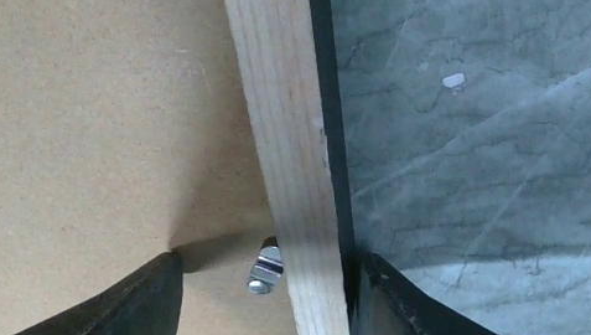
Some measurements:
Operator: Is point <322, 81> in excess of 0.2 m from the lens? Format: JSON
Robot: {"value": false}
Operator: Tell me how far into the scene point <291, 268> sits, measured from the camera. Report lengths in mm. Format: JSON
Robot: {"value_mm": 127}
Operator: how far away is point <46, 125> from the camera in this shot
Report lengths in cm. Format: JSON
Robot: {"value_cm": 13.0}
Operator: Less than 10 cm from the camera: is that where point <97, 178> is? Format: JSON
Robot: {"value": false}
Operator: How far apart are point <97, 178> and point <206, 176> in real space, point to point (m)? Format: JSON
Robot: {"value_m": 0.030}
